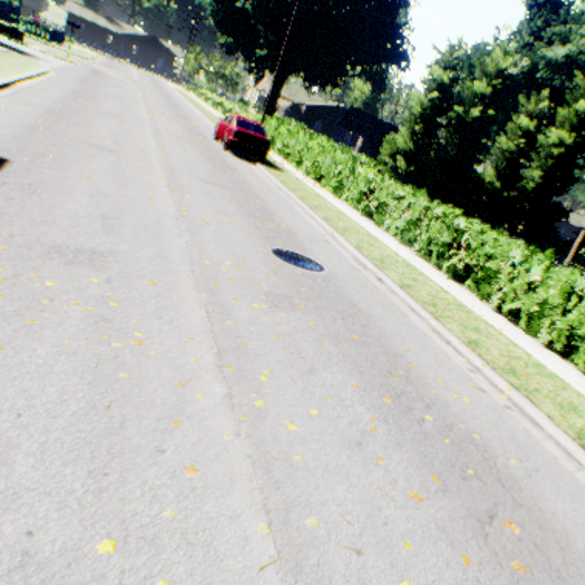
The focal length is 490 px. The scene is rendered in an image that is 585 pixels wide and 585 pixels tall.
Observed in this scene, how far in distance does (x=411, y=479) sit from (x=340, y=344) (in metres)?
2.62

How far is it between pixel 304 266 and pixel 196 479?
663 cm

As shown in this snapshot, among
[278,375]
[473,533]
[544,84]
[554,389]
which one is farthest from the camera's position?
[544,84]

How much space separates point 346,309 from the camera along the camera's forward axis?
819 centimetres

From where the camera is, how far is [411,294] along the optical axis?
10.3m

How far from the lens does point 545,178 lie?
43212mm

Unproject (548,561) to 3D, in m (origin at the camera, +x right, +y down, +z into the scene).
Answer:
(2.14, 2.25, 3.74)

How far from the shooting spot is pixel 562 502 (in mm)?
4664

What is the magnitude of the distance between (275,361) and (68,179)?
6.23m

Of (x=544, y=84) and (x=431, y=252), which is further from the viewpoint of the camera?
(x=544, y=84)

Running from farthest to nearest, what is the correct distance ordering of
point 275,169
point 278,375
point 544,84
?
point 544,84 → point 275,169 → point 278,375

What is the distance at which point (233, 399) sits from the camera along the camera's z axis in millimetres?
4614

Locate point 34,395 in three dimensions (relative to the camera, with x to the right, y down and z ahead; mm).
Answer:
(-1826, 767, 3868)

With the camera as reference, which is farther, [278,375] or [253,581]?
[278,375]

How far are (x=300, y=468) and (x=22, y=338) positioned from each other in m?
2.57

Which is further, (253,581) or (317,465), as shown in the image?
(317,465)

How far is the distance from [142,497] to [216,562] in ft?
2.14

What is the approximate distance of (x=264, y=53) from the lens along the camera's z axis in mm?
50068

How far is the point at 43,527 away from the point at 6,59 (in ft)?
86.5

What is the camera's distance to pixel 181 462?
3638 millimetres

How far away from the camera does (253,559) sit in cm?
301

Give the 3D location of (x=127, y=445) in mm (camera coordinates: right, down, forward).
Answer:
(-1134, 1093, 3649)

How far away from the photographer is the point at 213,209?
38.3 feet
